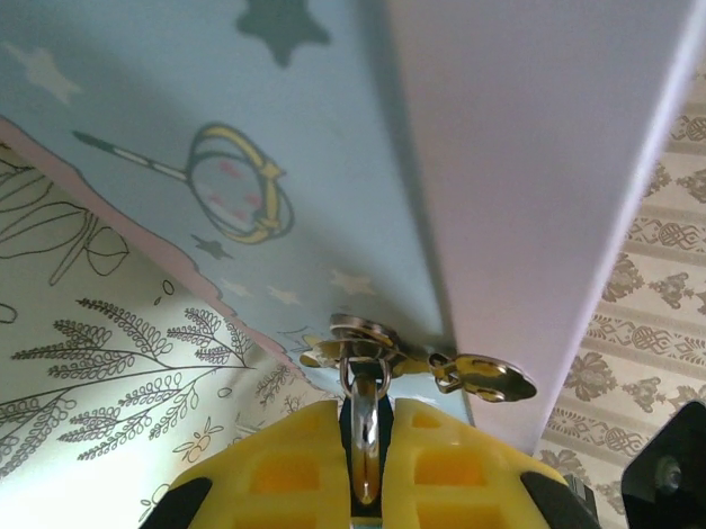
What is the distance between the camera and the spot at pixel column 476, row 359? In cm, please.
Looks like 8 centimetres.

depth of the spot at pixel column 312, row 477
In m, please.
The camera is 0.07 metres from the spot at pixel column 312, row 477.

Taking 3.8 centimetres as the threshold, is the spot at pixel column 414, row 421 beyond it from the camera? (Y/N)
Y

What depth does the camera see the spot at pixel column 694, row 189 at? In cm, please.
It's about 56 centimetres away.

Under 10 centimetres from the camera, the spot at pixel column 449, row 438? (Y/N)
Y

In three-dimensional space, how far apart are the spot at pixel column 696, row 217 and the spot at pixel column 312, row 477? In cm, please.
Just about 67 centimetres.

